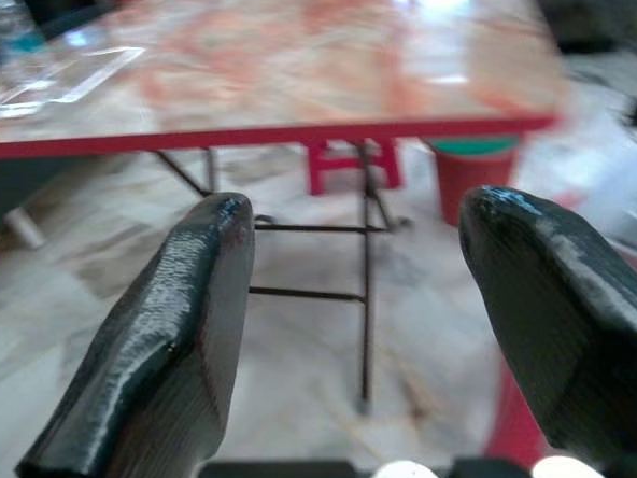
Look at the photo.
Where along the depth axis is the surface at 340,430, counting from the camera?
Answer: 874 millimeters
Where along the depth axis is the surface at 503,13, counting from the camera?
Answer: 465 millimeters
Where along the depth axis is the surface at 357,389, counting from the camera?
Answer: 934 millimeters
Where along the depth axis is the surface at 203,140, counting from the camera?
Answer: 374 millimeters
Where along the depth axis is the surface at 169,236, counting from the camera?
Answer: 70 millimeters
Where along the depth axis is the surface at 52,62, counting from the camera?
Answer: 583 millimeters
